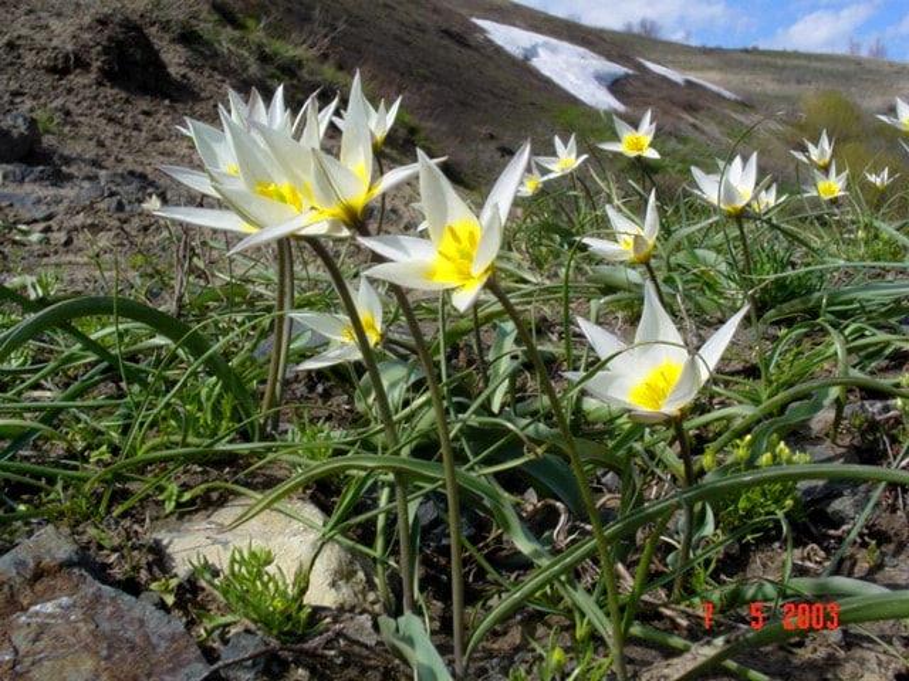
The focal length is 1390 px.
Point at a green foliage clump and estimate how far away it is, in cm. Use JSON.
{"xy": [262, 593], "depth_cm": 52.3}
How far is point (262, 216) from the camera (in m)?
0.449
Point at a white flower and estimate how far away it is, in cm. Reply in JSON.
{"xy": [652, 363], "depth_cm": 48.4}
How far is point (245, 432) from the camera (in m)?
0.673
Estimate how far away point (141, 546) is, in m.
0.583
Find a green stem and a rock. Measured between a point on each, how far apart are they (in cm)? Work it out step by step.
Green stem: pixel (384, 419), depth ≈ 50.4 cm
Rock: pixel (286, 548), depth ≈ 57.6 cm
Difference across the image ≈ 7.3 cm
Depth difference = 57.6 - 50.4 = 7.2 cm
Total distance = sqrt(difference across the image^2 + depth difference^2) = sqrt(7.3^2 + 7.2^2) = 10.3 cm
